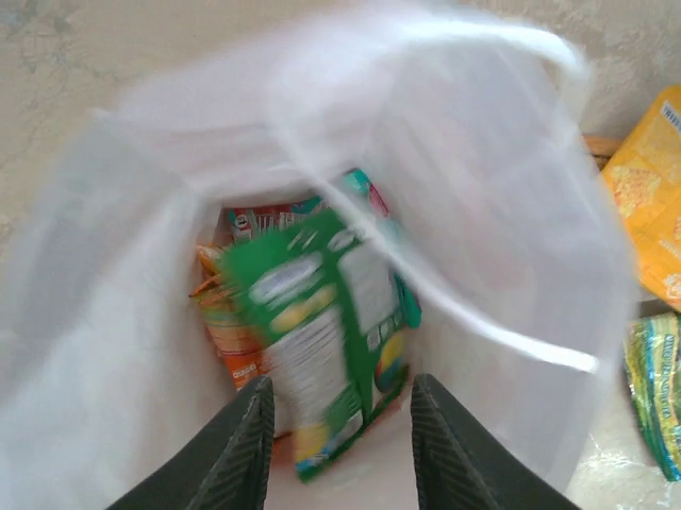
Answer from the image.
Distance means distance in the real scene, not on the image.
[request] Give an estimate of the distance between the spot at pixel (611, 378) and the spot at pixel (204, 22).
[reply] 49.4 centimeters
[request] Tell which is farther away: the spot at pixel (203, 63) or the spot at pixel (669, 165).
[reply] The spot at pixel (203, 63)
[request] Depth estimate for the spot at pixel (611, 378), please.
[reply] 35.2 centimeters
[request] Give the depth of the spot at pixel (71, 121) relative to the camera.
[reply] 39.5 centimeters
